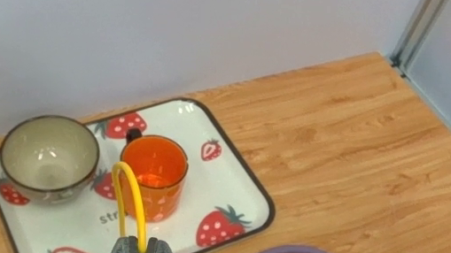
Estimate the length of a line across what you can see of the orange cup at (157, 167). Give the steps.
Physical size ≈ 10.6 cm
Edges: (144, 136), (176, 209)
Size in the image = √((176 - 144)² + (209 - 136)²) = 80 px
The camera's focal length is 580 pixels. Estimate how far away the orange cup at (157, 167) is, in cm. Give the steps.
Depth = focal length × physical size / size in the image = 580 × 10.6 / 80 = 76.8 cm
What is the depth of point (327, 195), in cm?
84.7
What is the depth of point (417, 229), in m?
0.822
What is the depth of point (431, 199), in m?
0.859
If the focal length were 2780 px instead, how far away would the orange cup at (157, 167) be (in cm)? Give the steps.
Depth = focal length × physical size / size in the image = 2780 × 10.6 / 80 = 368.4 cm
